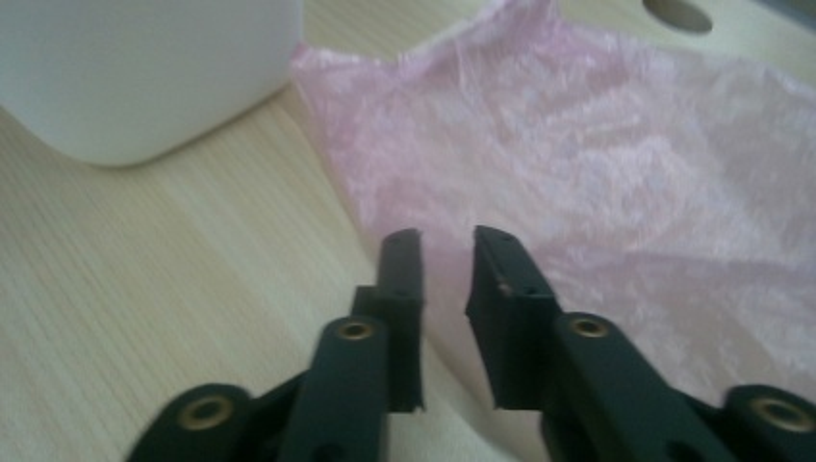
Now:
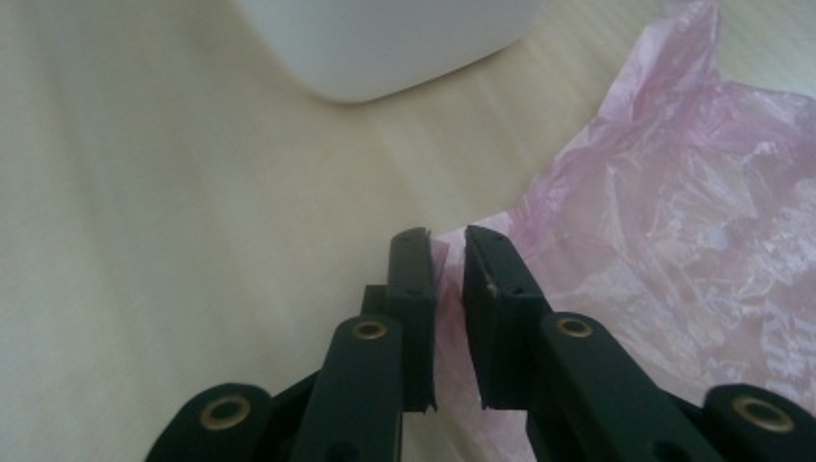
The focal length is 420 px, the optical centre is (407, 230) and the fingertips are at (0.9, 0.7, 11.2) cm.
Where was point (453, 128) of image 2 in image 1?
[238, 165]
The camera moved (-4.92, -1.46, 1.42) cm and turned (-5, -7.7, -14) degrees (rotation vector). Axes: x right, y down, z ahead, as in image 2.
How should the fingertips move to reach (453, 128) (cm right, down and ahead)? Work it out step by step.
Same point in image 1: (238, 165)
Lens distortion: small
Corrected for the turn = (238, 165) rotated by (5, 7.7, 14) degrees = (322, 99)
Shift in x = 322 − 453 = -131 px
Pixels from centre = 322 − 407 = -85 px
Depth = (focal length × move right − pixels from centre × move ahead) ÷ shift = (420 × (-4.92) − (-85) × 1.42) ÷ (-131) = (-2066.4 − (-120.7)) ÷ (-131) = -1945.7 ÷ (-131) = 14.9 cm
Right of the camera = (x − centre x) × depth ÷ focal length = (453 − 407) × 14.9 ÷ 420 = 1.6 cm
Down from the camera = (y − centre y) × depth ÷ focal length = (128 − 230) × 14.9 ÷ 420 = -3.6 cm
Offset = (right, down, depth) − fingertips = (1.6, -3.6, 14.9) − (0.9, 0.7, 11.2) = (0.7, -4.3, 3.7) cm
Between the fingers? no
